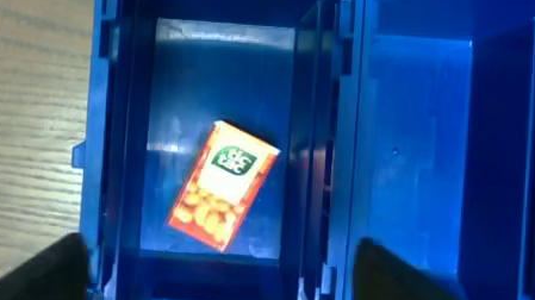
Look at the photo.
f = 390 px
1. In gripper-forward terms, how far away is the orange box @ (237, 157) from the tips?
about 0.093 metres
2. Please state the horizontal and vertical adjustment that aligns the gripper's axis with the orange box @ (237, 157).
0.007 metres right and 0.029 metres down
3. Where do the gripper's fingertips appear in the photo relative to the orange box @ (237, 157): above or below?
below
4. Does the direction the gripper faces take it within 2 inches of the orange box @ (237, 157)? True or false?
true
